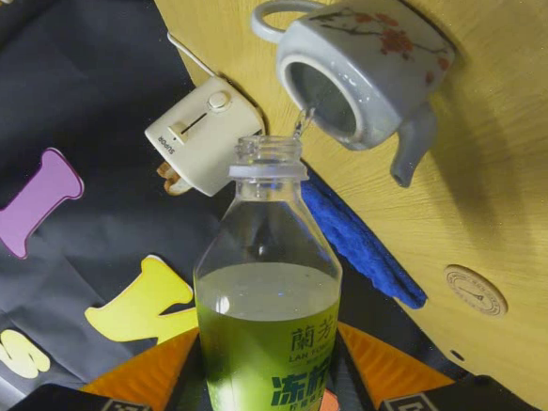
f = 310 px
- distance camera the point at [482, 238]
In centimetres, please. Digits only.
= 21.0
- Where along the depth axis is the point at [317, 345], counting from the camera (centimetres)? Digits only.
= 9.9
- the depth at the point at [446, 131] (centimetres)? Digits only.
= 16.5
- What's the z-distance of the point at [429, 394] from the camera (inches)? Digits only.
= 2.6
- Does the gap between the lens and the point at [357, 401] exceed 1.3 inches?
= Yep.
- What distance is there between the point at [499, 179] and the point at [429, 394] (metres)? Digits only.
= 0.153
